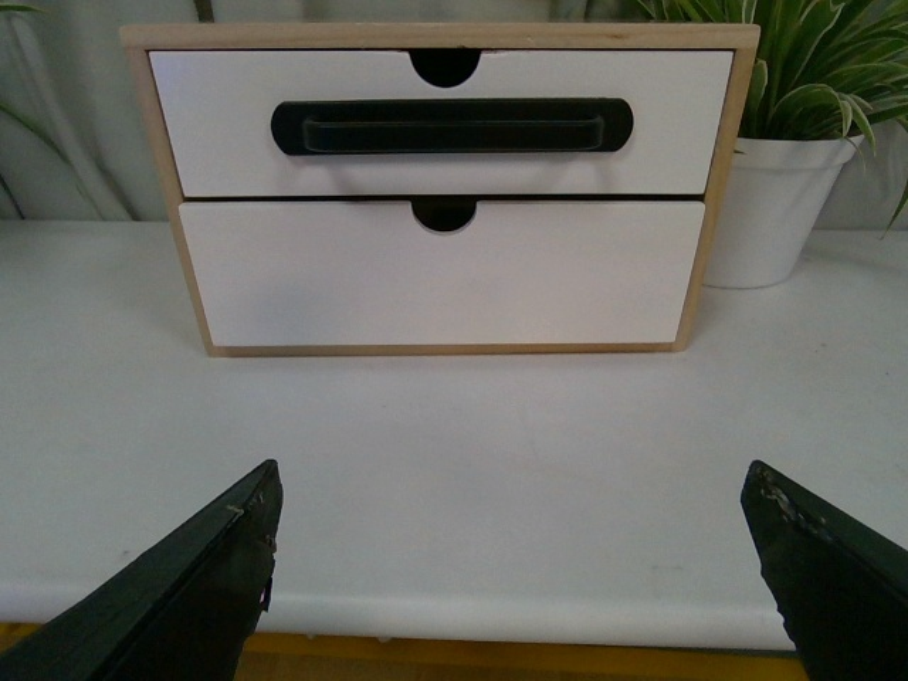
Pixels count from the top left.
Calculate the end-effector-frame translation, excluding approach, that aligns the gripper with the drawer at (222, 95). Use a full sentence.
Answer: The in-plane displacement between the gripper axis and the drawer at (222, 95) amounts to 0.137 meters to the left and 0.035 meters up.
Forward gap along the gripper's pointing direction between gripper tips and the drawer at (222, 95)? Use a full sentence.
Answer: The forward distance from the fingertips along the approach axis to the drawer at (222, 95) is 0.260 meters.
